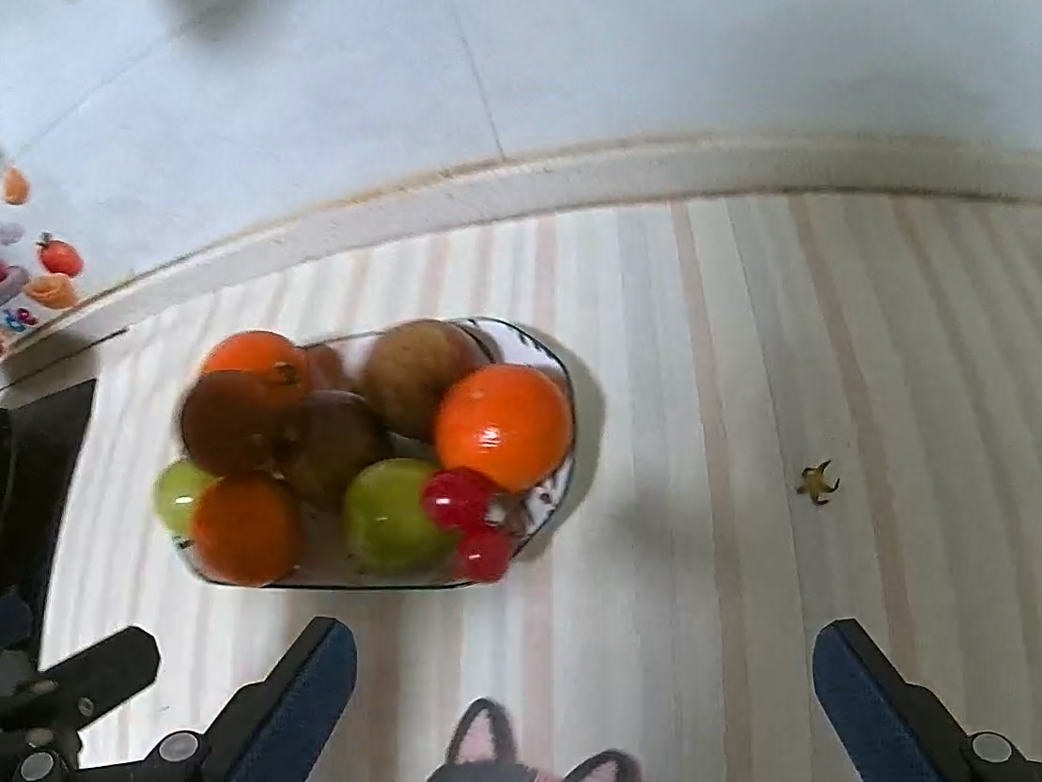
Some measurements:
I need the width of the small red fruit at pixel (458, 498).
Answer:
29 millimeters
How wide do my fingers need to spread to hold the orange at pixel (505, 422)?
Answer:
63 millimeters
